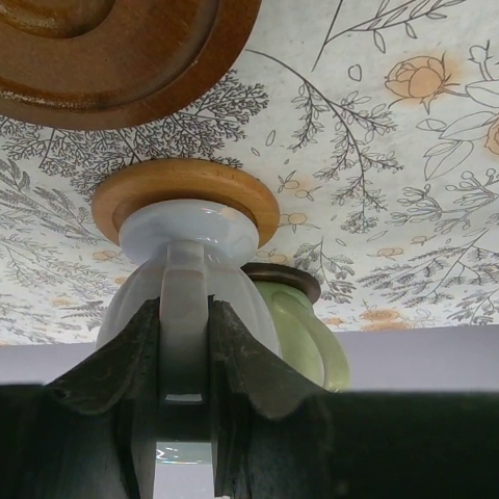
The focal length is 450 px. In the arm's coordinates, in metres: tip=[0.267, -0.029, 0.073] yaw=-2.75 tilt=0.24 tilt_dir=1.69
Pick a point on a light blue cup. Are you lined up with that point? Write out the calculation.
Light blue cup: pixel (186, 250)
Where the gripper would land: (194, 263)
Gap right in the picture ~ -0.005 m
Gap up in the picture ~ -0.020 m (measured in the arm's xy plane; from this camera angle, the point appears above the landing spot)
Picture right, in the arm's axes = (cos(yaw), sin(yaw)) = (cos(-2.75), sin(-2.75)) = (-0.924, -0.382)
Picture up, in the arm's axes = (-sin(yaw), cos(yaw)) = (0.382, -0.924)
Move = gap right * picture right + gap up * picture up = -0.005 * (-0.924, -0.382) + (-0.020) * (0.382, -0.924) = (-0.003, 0.020) m
New position = tip + move = (0.267, -0.029) + (-0.003, 0.020) = (0.264, -0.009) m
Length of the move = sqrt((-0.003)**2 + 0.020**2) = 0.02022 m
Lined up (within 0.02 m)? 0.02022 >= 0.02, so no
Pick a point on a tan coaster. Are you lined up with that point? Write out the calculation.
Tan coaster: pixel (186, 192)
Where the gripper would land: (194, 263)
Gap right in the picture ~ -0.007 m
Gap up in the picture ~ -0.019 m (measured in the arm's xy plane; from this camera angle, the point appears above the landing spot)
Picture right, in the arm's axes = (cos(yaw), sin(yaw)) = (cos(-2.75), sin(-2.75)) = (-0.924, -0.382)
Picture up, in the arm's axes = (-sin(yaw), cos(yaw)) = (0.382, -0.924)
Move = gap right * picture right + gap up * picture up = -0.007 * (-0.924, -0.382) + (-0.019) * (0.382, -0.924) = (-0.001, 0.020) m
New position = tip + move = (0.267, -0.029) + (-0.001, 0.020) = (0.266, -0.009) m
Length of the move = sqrt((-0.001)**2 + 0.020**2) = 0.02002 m
Lined up (within 0.02 m)? 0.02002 >= 0.02, so no
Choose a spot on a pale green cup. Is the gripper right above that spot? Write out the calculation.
Pale green cup: pixel (300, 327)
Where the gripper would land: (194, 263)
Gap right in the picture ~ 0.054 m
Gap up in the picture ~ -0.084 m
Picture right, in the arm's axes = (cos(yaw), sin(yaw)) = (cos(-2.75), sin(-2.75)) = (-0.924, -0.382)
Picture up, in the arm's axes = (-sin(yaw), cos(yaw)) = (0.382, -0.924)
Move = gap right * picture right + gap up * picture up = 0.054 * (-0.924, -0.382) + (-0.084) * (0.382, -0.924) = (-0.082, 0.057) m
New position = tip + move = (0.267, -0.029) + (-0.082, 0.057) = (0.185, 0.028) m
Length of the move = sqrt((-0.082)**2 + 0.057**2) = 0.100 m
Lined up (within 0.02 m)? 0.100 >= 0.02, so no
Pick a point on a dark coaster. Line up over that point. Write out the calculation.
Dark coaster: pixel (283, 279)
Where the gripper would land: (194, 263)
Gap right in the picture ~ 0.051 m
Gap up in the picture ~ -0.111 m
Picture right, in the arm's axes = (cos(yaw), sin(yaw)) = (cos(-2.75), sin(-2.75)) = (-0.924, -0.382)
Picture up, in the arm's axes = (-sin(yaw), cos(yaw)) = (0.382, -0.924)
Move = gap right * picture right + gap up * picture up = 0.051 * (-0.924, -0.382) + (-0.111) * (0.382, -0.924) = (-0.090, 0.083) m
New position = tip + move = (0.267, -0.029) + (-0.090, 0.083) = (0.177, 0.054) m
Length of the move = sqrt((-0.090)**2 + 0.083**2) = 0.122 m
Lined up before moving (within 0.02 m)? 0.122 >= 0.02, so no
